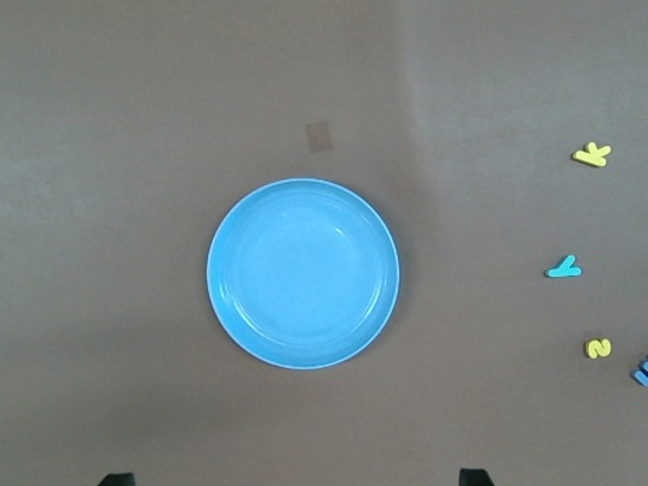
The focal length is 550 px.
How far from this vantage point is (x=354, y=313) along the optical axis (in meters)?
0.576

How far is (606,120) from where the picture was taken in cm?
56.9

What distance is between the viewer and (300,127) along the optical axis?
1.887 ft

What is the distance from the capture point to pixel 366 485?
1.945ft

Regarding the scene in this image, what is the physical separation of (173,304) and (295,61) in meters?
0.286

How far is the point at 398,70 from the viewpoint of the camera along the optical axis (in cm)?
57.1

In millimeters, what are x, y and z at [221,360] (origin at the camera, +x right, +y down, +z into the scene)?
(-112, 128, 589)

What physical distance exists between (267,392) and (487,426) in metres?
0.245

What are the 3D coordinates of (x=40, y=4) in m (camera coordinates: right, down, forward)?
(-0.290, -0.243, 0.574)

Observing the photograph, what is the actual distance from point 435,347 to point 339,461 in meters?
0.166

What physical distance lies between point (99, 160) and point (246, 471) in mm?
373

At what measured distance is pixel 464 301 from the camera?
1.908 feet

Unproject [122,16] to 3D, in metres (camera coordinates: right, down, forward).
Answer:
(-0.206, -0.232, 0.573)

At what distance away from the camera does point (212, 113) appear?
1.890 ft

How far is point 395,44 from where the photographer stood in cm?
56.9

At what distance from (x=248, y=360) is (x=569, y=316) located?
35.3 centimetres

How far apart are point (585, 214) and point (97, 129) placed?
0.522 meters

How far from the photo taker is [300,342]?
22.77 inches
